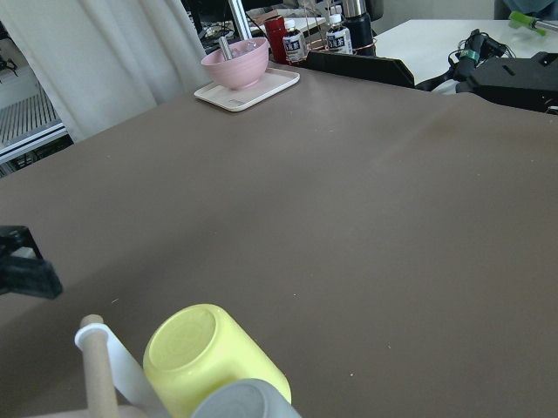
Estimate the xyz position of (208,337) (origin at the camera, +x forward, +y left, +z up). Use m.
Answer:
(0.221, 0.039, -0.071)

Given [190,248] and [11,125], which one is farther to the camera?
[11,125]

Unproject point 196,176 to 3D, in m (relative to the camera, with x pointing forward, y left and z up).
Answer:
(0.781, 0.162, 0.061)

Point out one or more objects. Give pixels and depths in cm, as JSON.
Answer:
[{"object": "yellow cup", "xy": [218, 357], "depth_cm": 21.4}]

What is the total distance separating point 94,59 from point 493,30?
4.871 ft

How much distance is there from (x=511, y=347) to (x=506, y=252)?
0.383 feet

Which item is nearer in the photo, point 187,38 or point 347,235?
point 347,235

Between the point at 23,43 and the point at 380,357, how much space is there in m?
1.77

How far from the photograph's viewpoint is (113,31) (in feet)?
5.38

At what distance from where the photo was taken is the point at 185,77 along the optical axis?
186.6cm

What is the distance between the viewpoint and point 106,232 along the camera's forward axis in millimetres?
700

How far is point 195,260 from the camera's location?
1.848ft

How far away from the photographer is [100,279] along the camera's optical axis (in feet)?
1.95

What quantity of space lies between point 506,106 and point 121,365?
0.67m

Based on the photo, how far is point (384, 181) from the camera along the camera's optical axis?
0.59 meters

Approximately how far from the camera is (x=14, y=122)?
1.94 m

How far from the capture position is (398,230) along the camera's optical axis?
49.5 cm

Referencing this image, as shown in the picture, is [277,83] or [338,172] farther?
[277,83]
